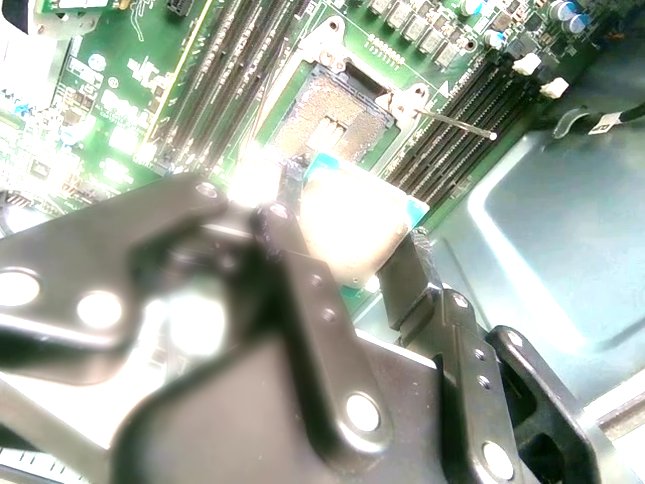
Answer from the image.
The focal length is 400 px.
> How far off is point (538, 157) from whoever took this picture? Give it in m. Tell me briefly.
Roughly 0.212 meters from the viewpoint.
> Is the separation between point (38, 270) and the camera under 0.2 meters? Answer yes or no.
yes
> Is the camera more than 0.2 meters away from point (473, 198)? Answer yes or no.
yes
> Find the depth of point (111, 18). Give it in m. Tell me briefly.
I'd estimate 0.196 meters.
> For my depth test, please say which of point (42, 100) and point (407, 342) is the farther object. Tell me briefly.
Point (42, 100).
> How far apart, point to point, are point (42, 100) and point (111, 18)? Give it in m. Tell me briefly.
Just about 0.058 meters.
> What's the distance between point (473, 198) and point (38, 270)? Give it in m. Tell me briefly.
Roughly 0.225 meters.
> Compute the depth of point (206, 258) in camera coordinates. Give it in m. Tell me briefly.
0.106 meters, roughly.
